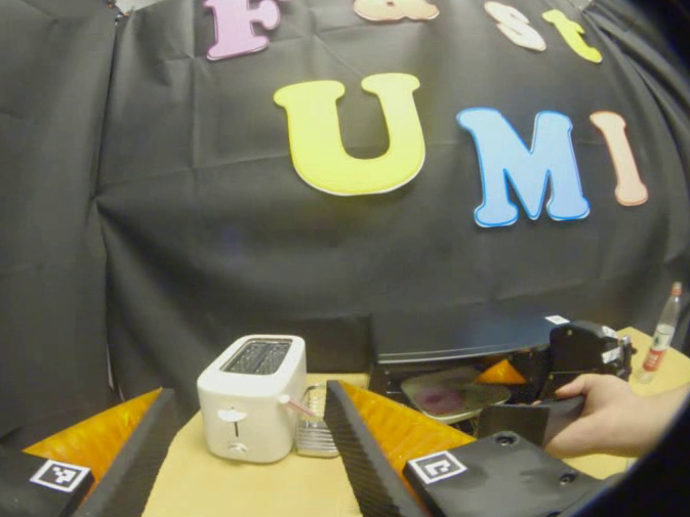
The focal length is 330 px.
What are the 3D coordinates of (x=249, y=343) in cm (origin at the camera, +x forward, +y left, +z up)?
(52.8, 15.6, -16.8)

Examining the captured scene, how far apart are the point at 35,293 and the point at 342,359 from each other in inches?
28.11

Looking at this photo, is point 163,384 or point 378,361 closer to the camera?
point 378,361

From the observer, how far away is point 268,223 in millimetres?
713

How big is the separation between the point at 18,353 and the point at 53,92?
2.408 ft

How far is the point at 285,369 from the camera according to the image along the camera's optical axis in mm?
431

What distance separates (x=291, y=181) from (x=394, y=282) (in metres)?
0.34

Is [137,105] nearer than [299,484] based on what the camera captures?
No

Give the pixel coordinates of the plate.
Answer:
(444, 395)

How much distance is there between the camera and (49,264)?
46.9 centimetres

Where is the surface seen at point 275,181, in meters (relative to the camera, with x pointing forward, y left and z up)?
(0.709, 0.152, 0.197)

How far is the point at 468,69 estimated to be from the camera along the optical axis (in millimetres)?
704

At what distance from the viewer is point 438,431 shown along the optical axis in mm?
103

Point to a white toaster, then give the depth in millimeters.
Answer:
(249, 395), 377 millimeters

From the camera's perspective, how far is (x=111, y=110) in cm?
67.7

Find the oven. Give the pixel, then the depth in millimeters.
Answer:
[454,342], 442 millimeters

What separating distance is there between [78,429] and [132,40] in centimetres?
127.0

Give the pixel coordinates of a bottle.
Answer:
(658, 340)

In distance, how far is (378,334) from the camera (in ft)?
1.66

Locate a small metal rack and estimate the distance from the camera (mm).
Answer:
(312, 432), 437 mm

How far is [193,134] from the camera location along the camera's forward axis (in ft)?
2.35

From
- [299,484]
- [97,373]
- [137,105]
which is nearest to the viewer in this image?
[299,484]
